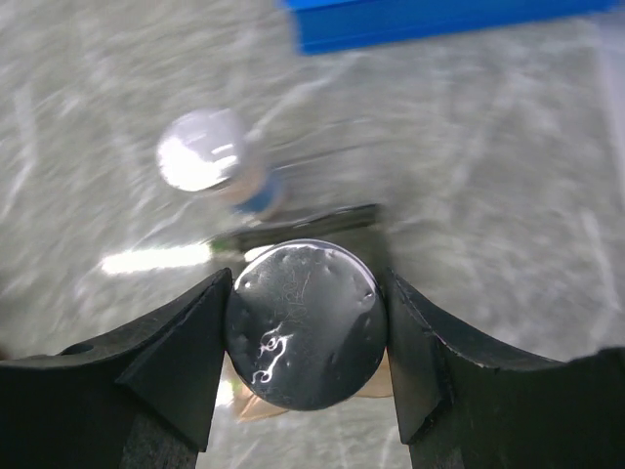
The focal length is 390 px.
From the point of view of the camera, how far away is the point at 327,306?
0.130 m

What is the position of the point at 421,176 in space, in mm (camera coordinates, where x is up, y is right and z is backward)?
(58, 105, -398)

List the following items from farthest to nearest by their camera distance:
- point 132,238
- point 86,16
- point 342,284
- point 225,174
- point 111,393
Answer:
point 86,16
point 132,238
point 225,174
point 342,284
point 111,393

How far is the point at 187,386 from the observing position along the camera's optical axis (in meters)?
0.101

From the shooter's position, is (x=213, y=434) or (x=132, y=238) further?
(x=132, y=238)

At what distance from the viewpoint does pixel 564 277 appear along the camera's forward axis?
1.233ft

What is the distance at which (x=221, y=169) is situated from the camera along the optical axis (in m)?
0.257

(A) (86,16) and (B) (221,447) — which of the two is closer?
(B) (221,447)

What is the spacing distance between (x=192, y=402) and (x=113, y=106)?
433mm

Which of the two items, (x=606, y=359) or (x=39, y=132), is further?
(x=39, y=132)

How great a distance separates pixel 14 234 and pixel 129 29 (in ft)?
0.890

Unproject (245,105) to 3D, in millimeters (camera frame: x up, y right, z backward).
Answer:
(141, -82, -423)

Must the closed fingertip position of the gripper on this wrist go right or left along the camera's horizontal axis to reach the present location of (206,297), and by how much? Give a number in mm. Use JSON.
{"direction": "left", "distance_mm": 29}

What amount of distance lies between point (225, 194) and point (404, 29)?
0.263 meters

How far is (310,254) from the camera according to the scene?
5.22 inches

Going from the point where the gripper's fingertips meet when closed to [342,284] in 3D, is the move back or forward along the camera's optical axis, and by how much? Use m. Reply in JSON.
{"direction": "back", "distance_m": 0.019}

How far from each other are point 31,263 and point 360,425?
40.0cm

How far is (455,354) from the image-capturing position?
0.070 m

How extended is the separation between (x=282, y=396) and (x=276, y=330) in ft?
0.071

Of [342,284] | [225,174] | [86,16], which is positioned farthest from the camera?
[86,16]

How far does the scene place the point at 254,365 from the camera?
0.426ft

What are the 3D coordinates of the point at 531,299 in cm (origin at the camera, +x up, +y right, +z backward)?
(-6.6, 20.9, -37.6)

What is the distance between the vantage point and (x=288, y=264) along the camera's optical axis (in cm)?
13.3

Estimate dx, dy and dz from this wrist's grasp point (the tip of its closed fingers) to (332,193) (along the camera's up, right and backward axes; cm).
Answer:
(5.9, 1.9, -25.5)

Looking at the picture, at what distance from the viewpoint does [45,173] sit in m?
0.437

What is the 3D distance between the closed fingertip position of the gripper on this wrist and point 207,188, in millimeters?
138

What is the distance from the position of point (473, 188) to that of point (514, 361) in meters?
0.357
